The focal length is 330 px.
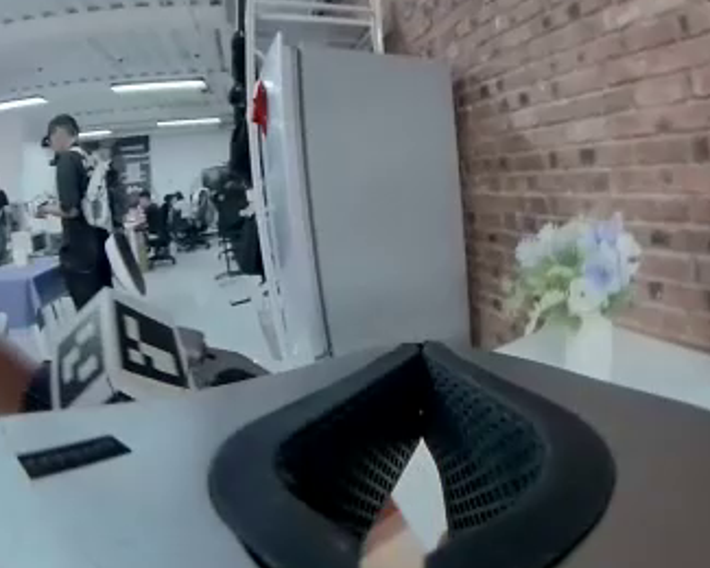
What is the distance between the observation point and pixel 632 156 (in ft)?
1.60

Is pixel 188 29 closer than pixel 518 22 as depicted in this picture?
No

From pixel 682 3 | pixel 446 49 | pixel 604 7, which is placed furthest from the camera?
pixel 446 49

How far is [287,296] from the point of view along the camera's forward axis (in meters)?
1.22

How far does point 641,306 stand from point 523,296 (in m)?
0.41

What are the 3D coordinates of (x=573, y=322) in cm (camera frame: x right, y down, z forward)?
(29.3, 6.9, 40.7)

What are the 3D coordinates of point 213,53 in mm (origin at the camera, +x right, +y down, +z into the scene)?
(-1808, -2505, 3230)

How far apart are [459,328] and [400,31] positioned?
4.221ft

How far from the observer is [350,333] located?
984 millimetres

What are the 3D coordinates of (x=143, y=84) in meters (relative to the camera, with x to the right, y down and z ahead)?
(-2.631, -2.100, 3.267)

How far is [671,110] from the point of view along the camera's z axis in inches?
14.70

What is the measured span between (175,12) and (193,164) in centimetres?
196.6

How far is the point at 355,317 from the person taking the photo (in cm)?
97.6

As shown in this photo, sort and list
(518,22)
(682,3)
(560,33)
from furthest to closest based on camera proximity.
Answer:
(518,22) → (560,33) → (682,3)

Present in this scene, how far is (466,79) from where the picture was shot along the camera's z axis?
0.90m

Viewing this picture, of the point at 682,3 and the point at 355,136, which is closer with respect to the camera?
the point at 682,3

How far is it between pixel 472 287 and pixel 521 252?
0.81 metres

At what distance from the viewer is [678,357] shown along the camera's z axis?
1.595ft

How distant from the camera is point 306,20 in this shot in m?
1.14

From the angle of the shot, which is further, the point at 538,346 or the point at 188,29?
the point at 188,29

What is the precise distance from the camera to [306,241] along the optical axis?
2.863ft

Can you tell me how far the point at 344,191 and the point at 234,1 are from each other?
92.08 inches

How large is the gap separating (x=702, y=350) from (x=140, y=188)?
200.54 inches
